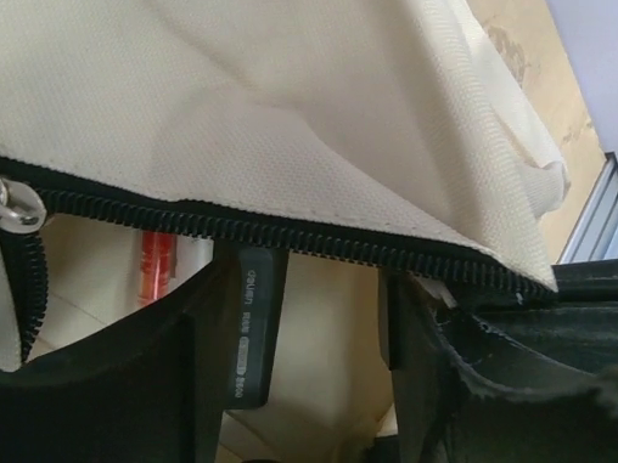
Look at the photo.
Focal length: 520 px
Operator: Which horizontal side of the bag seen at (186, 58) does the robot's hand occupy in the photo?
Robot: Right.
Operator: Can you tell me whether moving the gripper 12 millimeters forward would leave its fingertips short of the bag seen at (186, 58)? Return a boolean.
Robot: True
